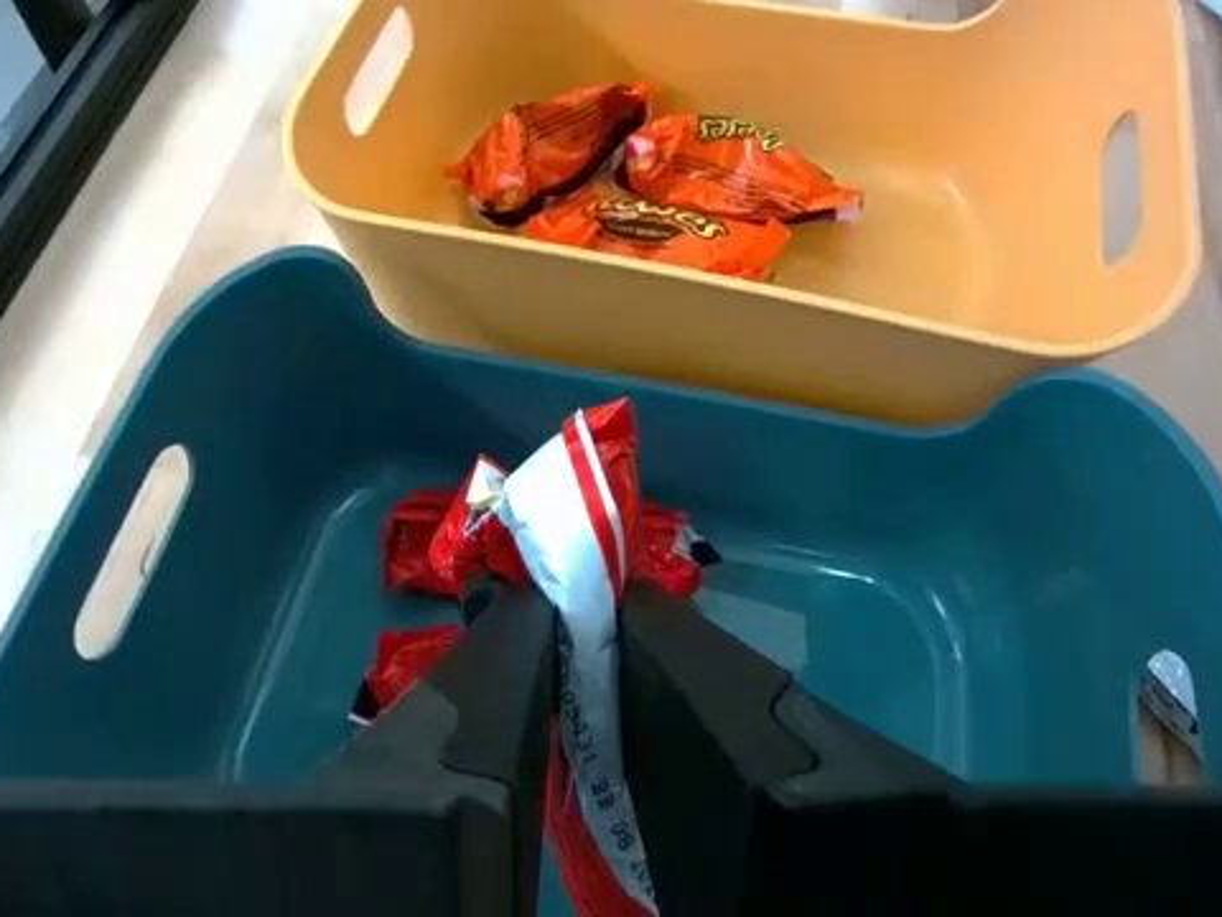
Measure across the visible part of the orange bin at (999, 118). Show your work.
Physical span ≈ 18.6 cm
Opposite edges: (322, 211), (1195, 211)
Span in pixels = 1195 - 322 = 873 px
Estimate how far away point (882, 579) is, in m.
0.214
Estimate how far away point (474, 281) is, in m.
0.189
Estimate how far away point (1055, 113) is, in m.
0.228
